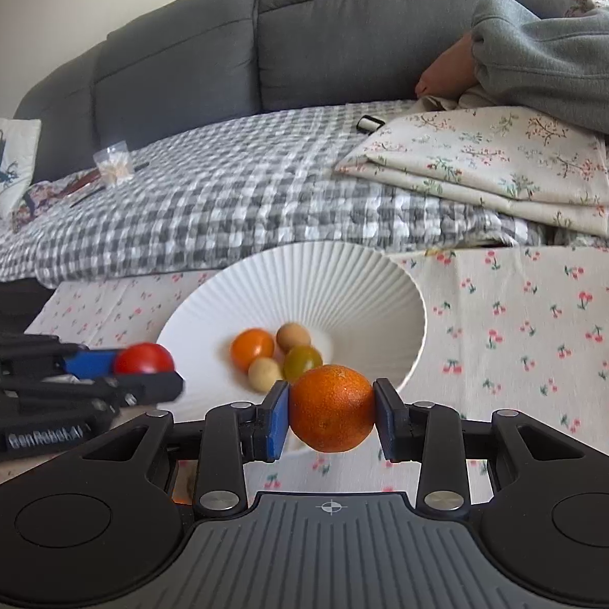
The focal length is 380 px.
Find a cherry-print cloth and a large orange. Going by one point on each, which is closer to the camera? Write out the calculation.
Cherry-print cloth: at (590, 340), depth ≈ 24.2 cm
Large orange: at (330, 399), depth ≈ 12.5 cm
Comparison: 12.5 < 24.2
Answer: large orange
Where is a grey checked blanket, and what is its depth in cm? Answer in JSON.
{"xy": [224, 192], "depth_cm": 45.9}
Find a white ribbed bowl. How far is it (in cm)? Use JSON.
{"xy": [358, 303], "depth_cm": 31.1}
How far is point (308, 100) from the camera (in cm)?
77.6
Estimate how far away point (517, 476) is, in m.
0.060
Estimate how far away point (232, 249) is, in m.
0.421
